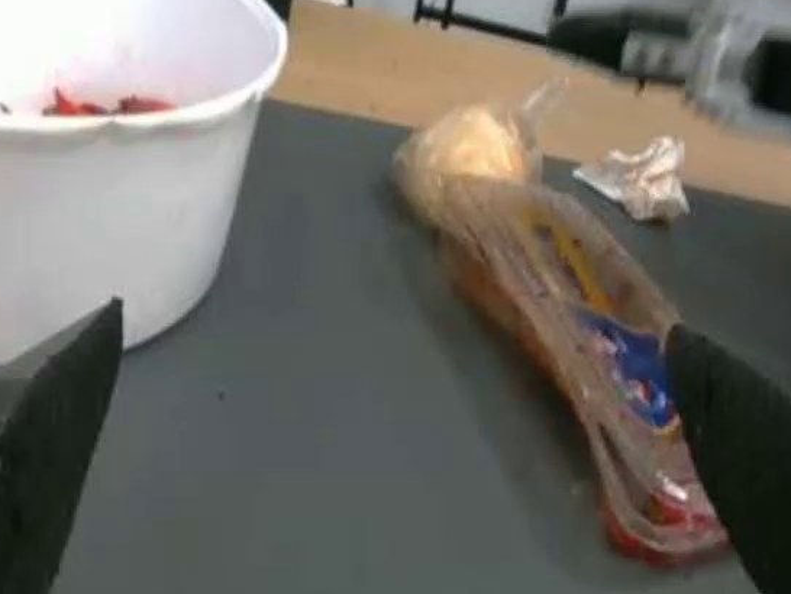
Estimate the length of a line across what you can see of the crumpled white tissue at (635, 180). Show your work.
True span: about 6.9 cm
Opposite edges: (585, 184), (681, 177)
Span in pixels = sqrt((681 - 585)^2 + (184 - 177)^2) = 96 px
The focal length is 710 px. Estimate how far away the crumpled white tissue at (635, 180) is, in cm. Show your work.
Depth = focal length * true span / span in pixels = 710 * 6.9 / 96 = 51.0 cm
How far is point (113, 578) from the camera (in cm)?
23.3
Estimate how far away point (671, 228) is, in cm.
53.6
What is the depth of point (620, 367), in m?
0.311
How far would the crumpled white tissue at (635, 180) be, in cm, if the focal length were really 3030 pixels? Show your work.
Depth = focal length * true span / span in pixels = 3030 * 6.9 / 96 = 217.8 cm
